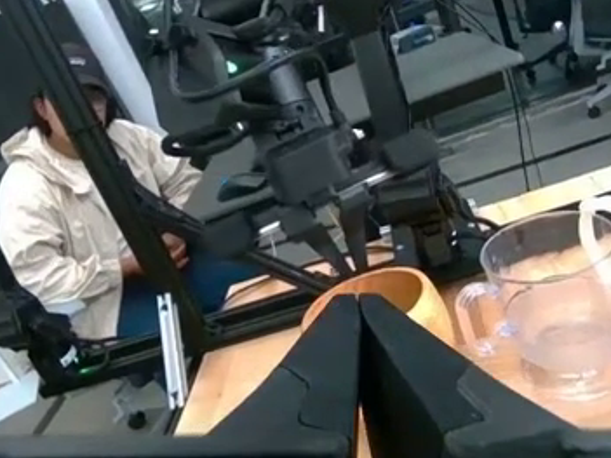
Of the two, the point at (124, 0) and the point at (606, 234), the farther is the point at (124, 0).
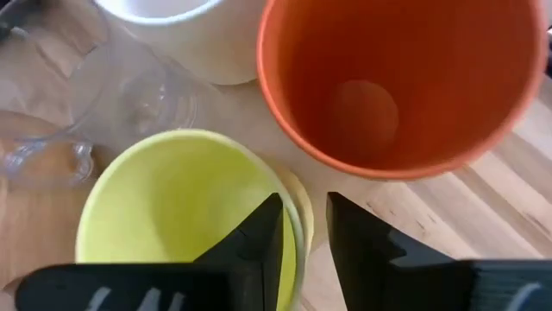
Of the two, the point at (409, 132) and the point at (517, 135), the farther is the point at (517, 135).
